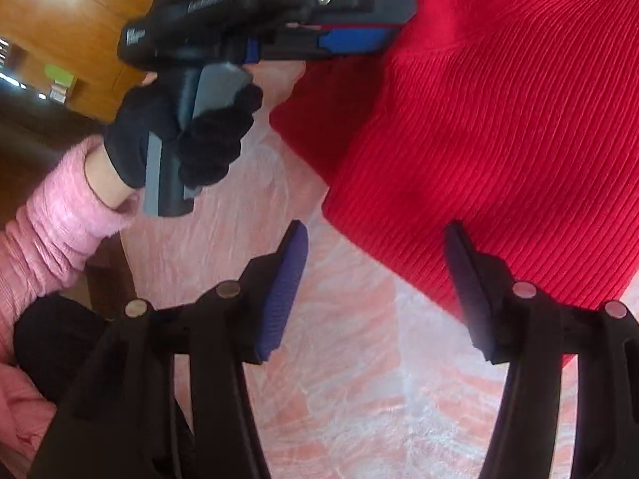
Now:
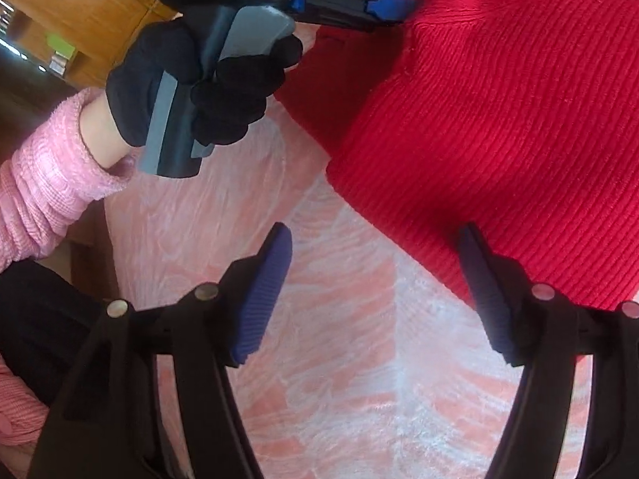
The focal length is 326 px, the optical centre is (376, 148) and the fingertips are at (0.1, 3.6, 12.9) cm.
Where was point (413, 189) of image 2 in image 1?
[400, 224]
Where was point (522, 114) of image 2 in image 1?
[498, 144]
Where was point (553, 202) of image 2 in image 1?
[530, 228]
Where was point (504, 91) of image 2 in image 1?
[481, 123]
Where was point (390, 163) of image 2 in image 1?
[377, 201]
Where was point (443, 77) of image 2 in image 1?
[422, 114]
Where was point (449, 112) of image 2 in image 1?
[430, 149]
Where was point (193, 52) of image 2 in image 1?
[171, 111]
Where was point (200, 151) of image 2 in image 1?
[191, 193]
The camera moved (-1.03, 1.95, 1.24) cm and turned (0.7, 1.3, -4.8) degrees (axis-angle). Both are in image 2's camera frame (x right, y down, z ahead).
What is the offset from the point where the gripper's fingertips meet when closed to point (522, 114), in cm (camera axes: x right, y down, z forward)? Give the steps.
Same point in image 1: (498, 144)
Lens distortion: too large to triangulate
Depth ≈ 13.0 cm
Right of the camera ≈ 6.3 cm
Down from the camera ≈ -1.5 cm
Offset = (right, down, depth) - fingertips = (6.3, -1.5, 13.0) - (0.1, 3.6, 12.9) = (6.2, -5.1, 0.1) cm
Would the fingertips close on that exact spot? no
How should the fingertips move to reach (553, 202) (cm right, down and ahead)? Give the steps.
Same point in image 1: (530, 228)
Lens distortion: too large to triangulate
Depth ≈ 11.4 cm
Right of the camera ≈ 7.0 cm
Down from the camera ≈ 2.1 cm
Offset = (right, down, depth) - fingertips = (7.0, 2.1, 11.4) - (0.1, 3.6, 12.9) = (6.9, -1.5, -1.5) cm
Would the fingertips close on that exact spot? no
